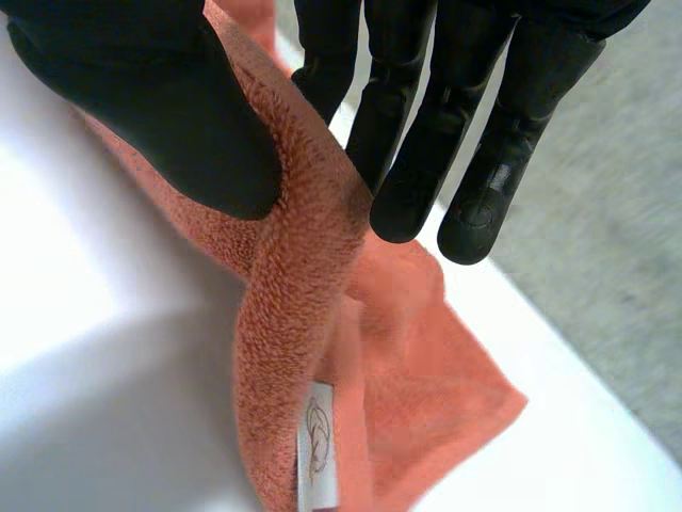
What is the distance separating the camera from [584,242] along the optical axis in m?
0.60

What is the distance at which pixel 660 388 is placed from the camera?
578 mm

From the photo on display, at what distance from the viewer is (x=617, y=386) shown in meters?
0.60

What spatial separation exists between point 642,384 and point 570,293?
0.510 ft

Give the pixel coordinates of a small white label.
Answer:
(318, 437)

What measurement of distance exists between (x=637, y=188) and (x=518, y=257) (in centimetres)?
17.8

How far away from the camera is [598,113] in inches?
22.14

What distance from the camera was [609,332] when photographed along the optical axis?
1.965 feet

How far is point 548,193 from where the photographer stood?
2.002ft

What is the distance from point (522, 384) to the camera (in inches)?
18.65

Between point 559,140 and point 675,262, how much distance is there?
0.721 ft

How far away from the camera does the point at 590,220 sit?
588 millimetres

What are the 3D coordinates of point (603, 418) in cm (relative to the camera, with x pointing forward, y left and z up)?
(53.6, -34.4, -21.4)

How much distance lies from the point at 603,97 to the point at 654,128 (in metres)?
0.07

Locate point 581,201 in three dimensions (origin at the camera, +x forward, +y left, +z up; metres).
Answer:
(0.590, -0.345, 0.073)
